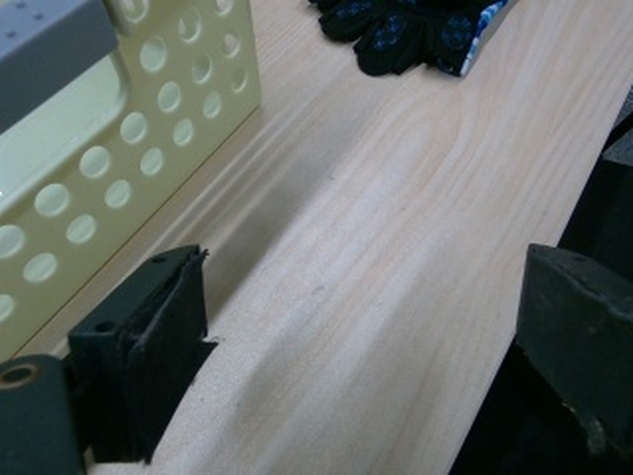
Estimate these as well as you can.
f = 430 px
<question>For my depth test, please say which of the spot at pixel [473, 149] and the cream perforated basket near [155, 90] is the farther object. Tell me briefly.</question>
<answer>That's the spot at pixel [473, 149].</answer>
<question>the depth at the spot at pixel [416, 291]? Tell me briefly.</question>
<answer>5.4 inches or so.</answer>
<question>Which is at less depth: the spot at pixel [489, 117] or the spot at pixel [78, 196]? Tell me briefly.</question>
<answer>the spot at pixel [78, 196]</answer>
